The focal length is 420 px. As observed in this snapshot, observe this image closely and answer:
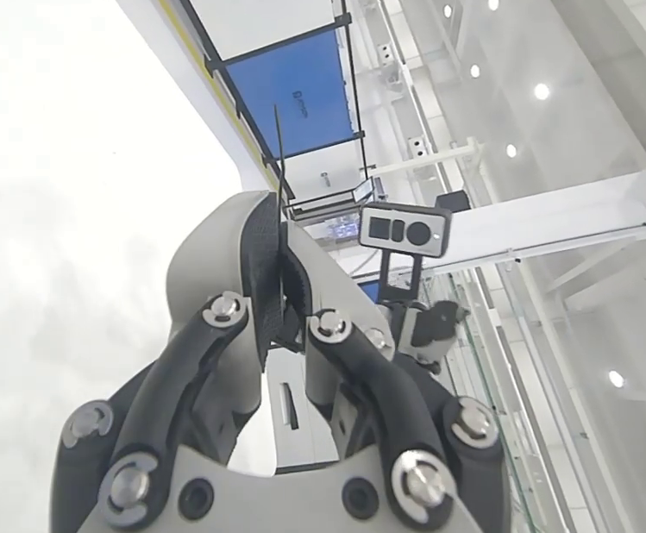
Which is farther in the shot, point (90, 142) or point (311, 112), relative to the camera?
point (311, 112)

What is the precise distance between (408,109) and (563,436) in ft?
14.43

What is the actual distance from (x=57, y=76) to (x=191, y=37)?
2.37 m

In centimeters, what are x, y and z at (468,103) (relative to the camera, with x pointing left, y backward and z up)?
(-201.0, -544.8, 226.7)

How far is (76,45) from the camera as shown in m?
0.33

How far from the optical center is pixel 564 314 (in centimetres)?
486.0

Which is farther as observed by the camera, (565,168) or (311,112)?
(565,168)

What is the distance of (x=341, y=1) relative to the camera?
2.23 metres

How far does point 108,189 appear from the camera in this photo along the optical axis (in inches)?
13.90

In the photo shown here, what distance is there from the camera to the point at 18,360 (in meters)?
0.23

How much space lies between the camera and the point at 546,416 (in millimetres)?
5313

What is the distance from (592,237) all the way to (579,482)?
2.93m

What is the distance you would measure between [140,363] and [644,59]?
4.59 metres

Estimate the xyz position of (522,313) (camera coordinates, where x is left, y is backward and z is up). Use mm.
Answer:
(-2425, -5248, -542)

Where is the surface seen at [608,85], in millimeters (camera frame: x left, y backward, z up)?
(-2681, -3811, 1723)

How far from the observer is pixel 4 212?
23.6 centimetres

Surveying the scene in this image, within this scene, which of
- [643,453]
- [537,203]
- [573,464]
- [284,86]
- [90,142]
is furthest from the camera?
[573,464]

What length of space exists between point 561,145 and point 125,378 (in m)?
4.90

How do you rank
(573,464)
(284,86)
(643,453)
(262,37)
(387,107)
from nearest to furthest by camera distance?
(262,37)
(284,86)
(643,453)
(573,464)
(387,107)

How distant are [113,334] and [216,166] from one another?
1.366 feet

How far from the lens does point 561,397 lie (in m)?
4.93

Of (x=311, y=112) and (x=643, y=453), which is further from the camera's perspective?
(x=643, y=453)

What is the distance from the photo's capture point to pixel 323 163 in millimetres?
3939
